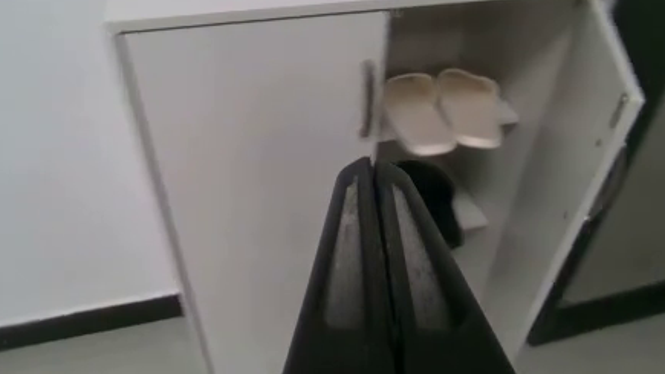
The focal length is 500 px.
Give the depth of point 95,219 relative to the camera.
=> 78.2 centimetres
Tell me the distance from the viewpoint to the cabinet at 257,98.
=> 43.7 centimetres
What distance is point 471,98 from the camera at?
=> 62.1 centimetres
